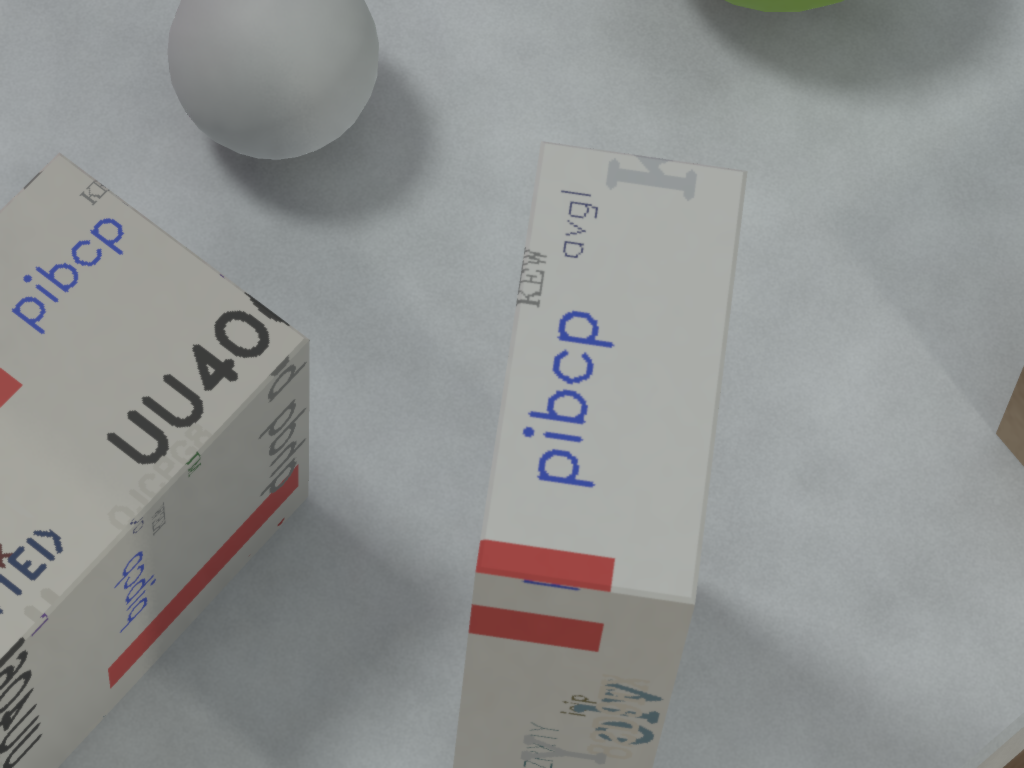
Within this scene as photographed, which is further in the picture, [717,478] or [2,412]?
[717,478]

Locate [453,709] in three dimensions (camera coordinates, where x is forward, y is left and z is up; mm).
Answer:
(754, 13, -70)

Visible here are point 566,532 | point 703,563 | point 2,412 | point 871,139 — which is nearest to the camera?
point 566,532

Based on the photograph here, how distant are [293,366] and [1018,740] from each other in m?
0.187

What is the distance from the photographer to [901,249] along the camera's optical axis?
81.0 centimetres

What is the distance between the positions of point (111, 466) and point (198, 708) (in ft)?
0.268

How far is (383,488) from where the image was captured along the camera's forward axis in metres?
0.776

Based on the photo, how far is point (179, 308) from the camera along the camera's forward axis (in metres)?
0.707

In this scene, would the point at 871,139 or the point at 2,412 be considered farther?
the point at 871,139

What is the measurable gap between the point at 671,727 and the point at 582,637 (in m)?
0.160

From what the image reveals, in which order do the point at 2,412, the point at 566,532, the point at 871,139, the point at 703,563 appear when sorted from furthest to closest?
the point at 871,139, the point at 703,563, the point at 2,412, the point at 566,532

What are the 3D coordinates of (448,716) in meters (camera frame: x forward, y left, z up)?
(0.753, 0.014, -0.071)

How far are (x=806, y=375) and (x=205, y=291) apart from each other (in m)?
0.155

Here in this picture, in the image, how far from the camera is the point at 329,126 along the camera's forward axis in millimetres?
787

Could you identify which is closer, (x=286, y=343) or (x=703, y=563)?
(x=286, y=343)

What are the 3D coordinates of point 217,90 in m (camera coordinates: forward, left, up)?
(0.778, 0.065, 0.065)

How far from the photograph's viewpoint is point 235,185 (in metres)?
0.808

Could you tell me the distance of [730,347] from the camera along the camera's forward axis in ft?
2.614

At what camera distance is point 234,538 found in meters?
0.747

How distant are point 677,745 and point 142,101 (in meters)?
0.198

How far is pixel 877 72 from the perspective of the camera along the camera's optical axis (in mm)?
831

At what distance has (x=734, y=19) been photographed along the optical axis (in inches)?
32.91

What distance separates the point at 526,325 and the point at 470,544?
17.6cm
